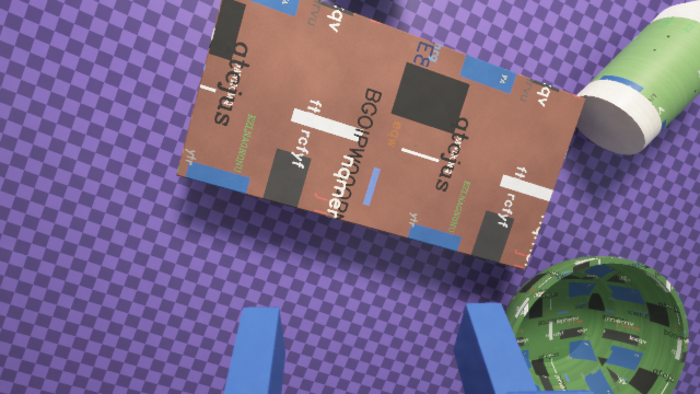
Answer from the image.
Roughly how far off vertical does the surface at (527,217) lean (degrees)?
About 90 deg.
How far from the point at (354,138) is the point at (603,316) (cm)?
About 25.6 centimetres.
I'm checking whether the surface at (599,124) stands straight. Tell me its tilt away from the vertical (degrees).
About 0 deg.
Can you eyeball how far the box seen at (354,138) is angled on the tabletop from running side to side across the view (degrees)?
About 17 deg.
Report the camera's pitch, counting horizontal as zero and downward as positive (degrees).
About 78 deg.
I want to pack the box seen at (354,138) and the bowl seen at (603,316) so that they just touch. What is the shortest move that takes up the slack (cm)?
About 0.9 centimetres.
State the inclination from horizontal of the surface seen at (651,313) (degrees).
About 65 deg.
